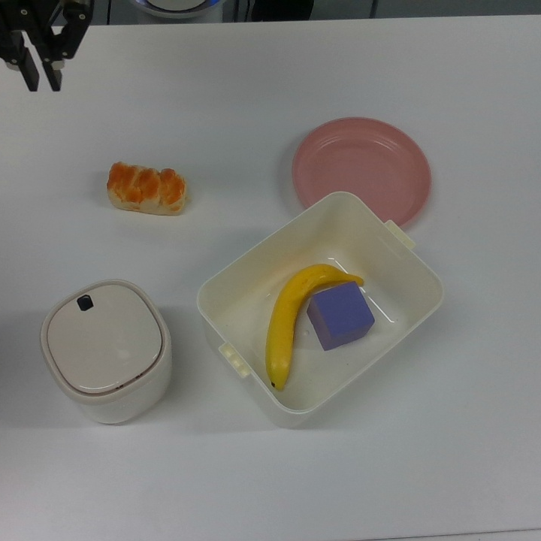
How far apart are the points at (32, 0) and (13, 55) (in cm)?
6.8
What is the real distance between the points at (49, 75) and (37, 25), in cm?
6.4
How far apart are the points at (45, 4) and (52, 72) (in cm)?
8.2
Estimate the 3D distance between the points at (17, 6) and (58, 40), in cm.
5.7
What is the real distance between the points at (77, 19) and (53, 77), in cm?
7.9
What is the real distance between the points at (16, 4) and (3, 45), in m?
0.045
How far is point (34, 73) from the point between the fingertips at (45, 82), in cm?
1.2
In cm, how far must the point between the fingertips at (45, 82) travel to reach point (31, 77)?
1.7
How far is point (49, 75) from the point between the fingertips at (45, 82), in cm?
2.6
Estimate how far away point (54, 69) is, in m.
0.616
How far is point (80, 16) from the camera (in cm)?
55.1
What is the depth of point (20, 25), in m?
0.564
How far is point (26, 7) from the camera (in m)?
0.540
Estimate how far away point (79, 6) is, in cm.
55.1
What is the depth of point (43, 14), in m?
0.553
